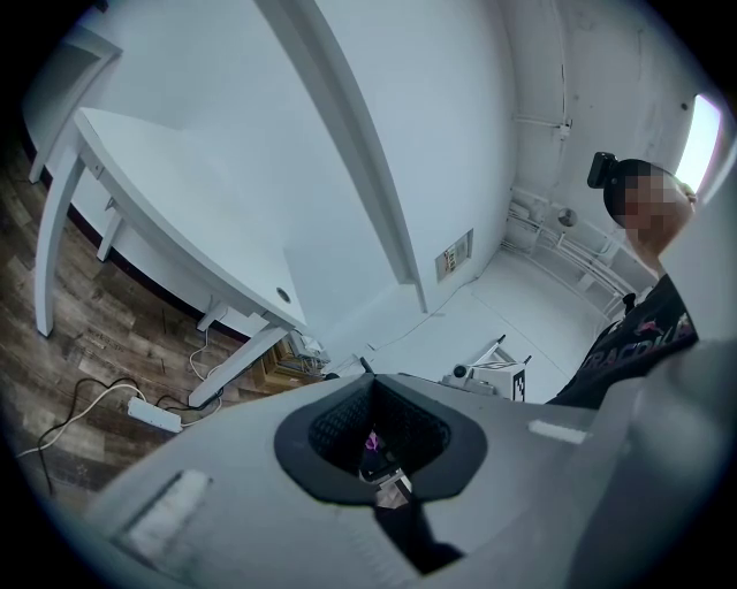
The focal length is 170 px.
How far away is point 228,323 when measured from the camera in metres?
0.96

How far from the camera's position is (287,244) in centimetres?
90.4

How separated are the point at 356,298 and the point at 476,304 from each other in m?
1.51

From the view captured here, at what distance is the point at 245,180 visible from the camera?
0.61 metres

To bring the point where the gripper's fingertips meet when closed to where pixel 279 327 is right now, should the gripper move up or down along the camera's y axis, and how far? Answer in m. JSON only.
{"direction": "down", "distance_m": 0.067}

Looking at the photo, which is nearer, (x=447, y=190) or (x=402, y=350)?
(x=447, y=190)

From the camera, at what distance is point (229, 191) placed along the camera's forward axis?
59.9cm

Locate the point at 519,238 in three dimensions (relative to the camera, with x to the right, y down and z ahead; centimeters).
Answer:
(194.8, -65.6, 180.8)

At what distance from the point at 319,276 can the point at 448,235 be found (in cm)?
107.5

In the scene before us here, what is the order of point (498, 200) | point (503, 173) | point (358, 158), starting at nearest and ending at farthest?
point (358, 158)
point (503, 173)
point (498, 200)

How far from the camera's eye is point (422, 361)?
1.80 metres

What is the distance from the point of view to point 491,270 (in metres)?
2.10

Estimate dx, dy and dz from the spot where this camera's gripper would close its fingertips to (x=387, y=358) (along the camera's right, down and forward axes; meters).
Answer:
(0.195, 0.751, 1.821)

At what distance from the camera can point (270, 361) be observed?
3.343 ft

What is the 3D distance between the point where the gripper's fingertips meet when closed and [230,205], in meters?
0.81

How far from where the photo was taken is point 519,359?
144.6cm

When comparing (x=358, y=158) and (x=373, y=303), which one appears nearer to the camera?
(x=358, y=158)

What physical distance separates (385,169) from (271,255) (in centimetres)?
71.1

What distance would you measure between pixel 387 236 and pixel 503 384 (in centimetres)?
118.7

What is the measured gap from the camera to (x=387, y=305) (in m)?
1.67

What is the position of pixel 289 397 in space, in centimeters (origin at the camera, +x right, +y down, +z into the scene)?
(-4.1, 5.5, 7.6)

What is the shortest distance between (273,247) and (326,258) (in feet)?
1.24

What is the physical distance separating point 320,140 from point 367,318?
4.618 ft

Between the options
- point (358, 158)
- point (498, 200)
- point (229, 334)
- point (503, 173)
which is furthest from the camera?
point (498, 200)

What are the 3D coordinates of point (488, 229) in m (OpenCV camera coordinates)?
(1.325, -0.666, 1.671)

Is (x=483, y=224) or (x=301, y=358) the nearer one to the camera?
(x=301, y=358)

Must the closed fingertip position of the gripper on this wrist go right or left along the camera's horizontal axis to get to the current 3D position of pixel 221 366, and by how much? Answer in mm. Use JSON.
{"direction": "left", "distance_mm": 569}
